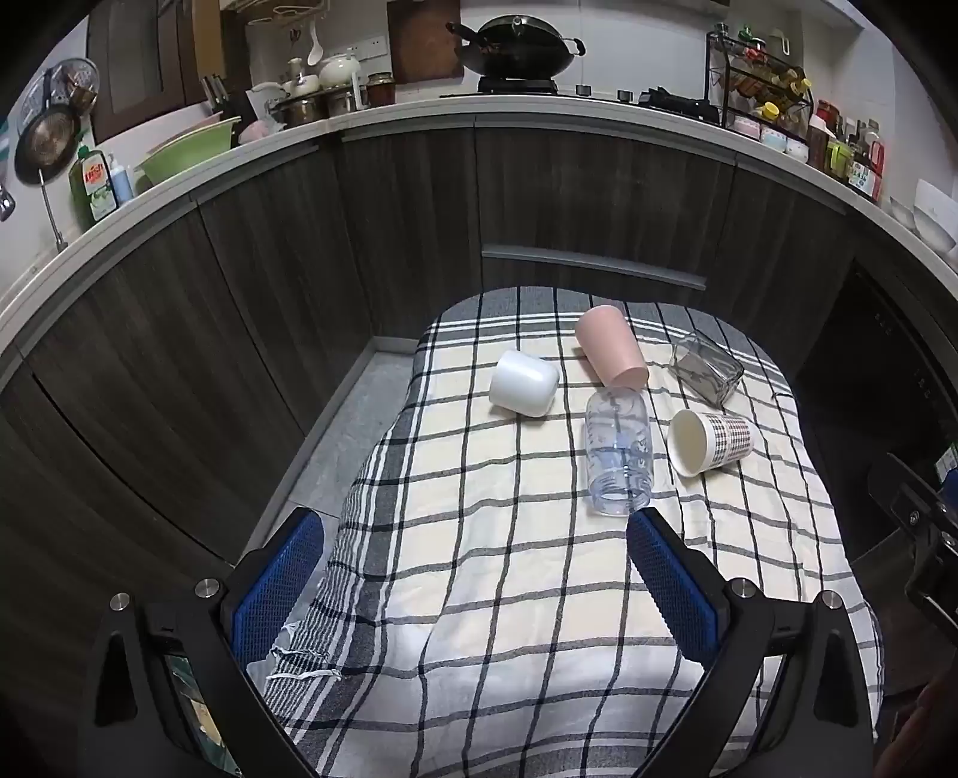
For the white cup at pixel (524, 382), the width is 2.7 in.
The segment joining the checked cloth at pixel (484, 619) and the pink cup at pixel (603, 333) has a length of 13.6 in.
